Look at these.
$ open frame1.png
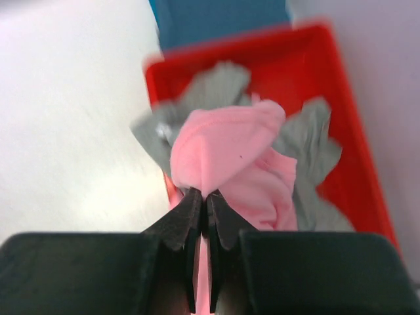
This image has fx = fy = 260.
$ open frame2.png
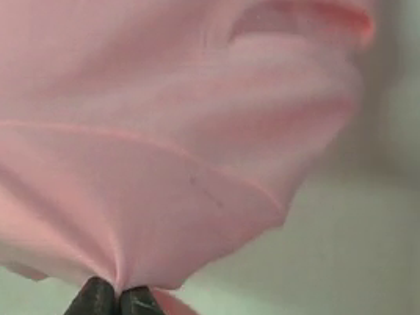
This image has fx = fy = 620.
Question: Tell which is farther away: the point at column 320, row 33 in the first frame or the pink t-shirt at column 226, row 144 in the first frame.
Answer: The point at column 320, row 33 in the first frame.

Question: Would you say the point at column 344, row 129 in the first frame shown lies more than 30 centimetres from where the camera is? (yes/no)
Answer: Yes.

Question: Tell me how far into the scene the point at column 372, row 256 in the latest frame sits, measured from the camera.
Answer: 47.3 centimetres.

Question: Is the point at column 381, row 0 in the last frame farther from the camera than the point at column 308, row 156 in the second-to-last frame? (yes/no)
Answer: Yes.

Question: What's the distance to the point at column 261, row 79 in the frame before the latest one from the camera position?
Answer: 45.9 centimetres.

